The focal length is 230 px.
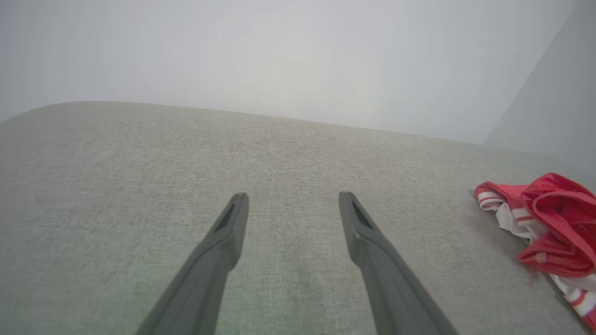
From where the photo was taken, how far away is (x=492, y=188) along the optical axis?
0.773 feet

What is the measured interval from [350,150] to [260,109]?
0.322 meters

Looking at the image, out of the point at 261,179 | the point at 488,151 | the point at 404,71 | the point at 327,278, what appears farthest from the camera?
the point at 404,71

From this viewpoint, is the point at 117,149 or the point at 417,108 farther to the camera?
the point at 417,108

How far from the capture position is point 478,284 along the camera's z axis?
0.540 feet

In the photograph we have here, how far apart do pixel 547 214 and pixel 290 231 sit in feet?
0.671

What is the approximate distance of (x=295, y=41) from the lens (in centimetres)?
47.0

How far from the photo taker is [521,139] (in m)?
0.684

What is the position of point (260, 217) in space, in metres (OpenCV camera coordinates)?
(-0.030, 0.046, 0.182)

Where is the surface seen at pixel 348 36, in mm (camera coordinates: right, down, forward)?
(106, -258, 473)

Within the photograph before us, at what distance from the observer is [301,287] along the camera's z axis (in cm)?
14.4

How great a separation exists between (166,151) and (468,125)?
74.2cm

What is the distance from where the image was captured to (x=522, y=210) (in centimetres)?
19.9

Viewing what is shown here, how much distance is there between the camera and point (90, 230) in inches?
6.13

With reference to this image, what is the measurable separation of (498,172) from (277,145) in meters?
0.307

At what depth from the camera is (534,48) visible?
1.715ft

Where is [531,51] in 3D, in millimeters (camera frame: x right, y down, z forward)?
(567, -264, 527)

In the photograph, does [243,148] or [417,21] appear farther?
[417,21]

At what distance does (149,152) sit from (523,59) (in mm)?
806

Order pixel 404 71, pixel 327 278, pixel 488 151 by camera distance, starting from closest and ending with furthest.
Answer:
pixel 327 278 < pixel 488 151 < pixel 404 71

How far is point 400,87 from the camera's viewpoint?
55.0cm

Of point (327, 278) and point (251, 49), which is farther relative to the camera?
point (251, 49)

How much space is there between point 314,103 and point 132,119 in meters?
0.375
